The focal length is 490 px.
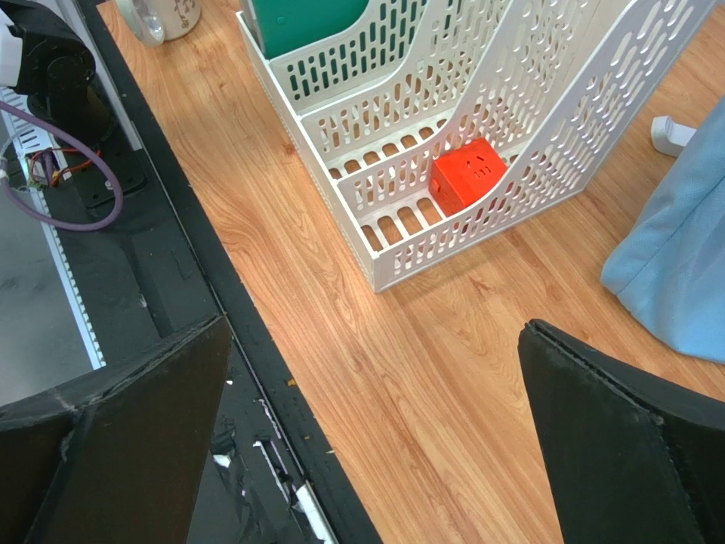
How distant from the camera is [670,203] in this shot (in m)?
0.361

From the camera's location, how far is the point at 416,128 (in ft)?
1.838

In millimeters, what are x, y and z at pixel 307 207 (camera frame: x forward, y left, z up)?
(532, 59, 70)

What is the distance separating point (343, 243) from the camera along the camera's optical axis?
0.515 meters

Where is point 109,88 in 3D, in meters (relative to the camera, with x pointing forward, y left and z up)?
(0.601, 0.310, 0.225)

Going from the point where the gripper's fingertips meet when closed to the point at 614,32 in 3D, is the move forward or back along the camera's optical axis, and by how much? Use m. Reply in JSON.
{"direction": "forward", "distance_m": 0.135}

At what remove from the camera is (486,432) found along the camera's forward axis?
438 millimetres

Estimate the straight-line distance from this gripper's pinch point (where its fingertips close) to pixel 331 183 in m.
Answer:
0.307

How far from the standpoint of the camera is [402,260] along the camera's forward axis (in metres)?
0.451

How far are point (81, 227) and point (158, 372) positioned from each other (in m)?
0.498

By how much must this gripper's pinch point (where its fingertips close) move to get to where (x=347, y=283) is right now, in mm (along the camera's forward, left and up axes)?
(348, 20, 5)

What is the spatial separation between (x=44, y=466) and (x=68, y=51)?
508 millimetres

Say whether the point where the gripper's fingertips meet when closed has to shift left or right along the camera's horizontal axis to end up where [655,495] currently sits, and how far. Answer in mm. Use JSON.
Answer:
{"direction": "right", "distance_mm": 42}

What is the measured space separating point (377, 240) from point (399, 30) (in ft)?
0.784

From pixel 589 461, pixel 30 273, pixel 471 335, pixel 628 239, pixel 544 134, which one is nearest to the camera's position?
pixel 589 461

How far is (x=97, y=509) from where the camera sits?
0.080 meters

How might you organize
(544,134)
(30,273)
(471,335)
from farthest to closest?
(30,273) → (471,335) → (544,134)

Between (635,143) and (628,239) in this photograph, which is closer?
(628,239)

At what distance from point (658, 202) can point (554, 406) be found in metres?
0.338

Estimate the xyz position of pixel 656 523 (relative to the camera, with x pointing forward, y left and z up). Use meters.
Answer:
(0.074, -0.046, -0.039)

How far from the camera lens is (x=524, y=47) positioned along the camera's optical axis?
0.391 meters

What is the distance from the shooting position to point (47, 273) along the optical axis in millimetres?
511

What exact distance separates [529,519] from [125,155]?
558 mm

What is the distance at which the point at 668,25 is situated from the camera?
0.987 feet

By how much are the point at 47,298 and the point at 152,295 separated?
0.108m

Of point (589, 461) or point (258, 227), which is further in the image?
point (258, 227)

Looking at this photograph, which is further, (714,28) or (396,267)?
(714,28)
